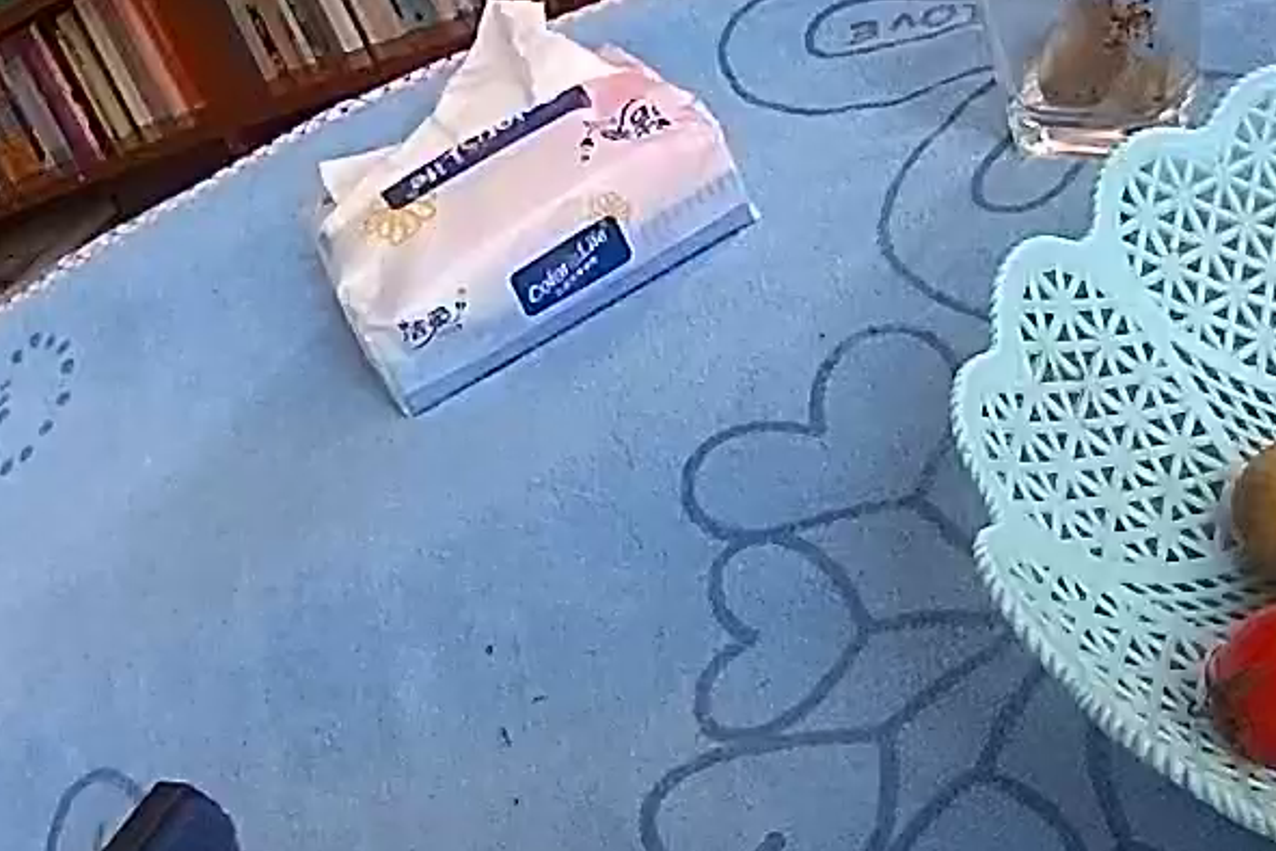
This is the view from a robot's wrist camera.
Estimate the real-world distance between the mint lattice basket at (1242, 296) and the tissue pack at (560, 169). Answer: 8in
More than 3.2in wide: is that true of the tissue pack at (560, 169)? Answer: yep
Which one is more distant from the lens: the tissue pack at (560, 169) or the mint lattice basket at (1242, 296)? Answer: the tissue pack
